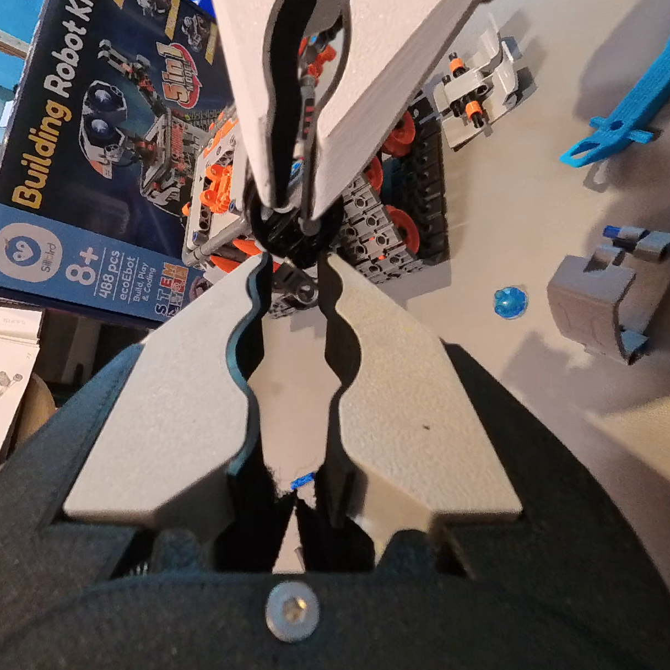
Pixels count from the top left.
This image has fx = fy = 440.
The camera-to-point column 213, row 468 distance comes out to 0.069 m.
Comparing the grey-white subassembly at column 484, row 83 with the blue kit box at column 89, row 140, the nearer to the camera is the grey-white subassembly.
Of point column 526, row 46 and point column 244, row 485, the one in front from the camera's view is point column 244, row 485.
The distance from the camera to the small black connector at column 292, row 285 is 0.297 m.
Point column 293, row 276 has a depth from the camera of 0.290 m.
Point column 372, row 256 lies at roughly 0.255 m from the camera.
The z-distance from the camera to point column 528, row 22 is 0.252 m.
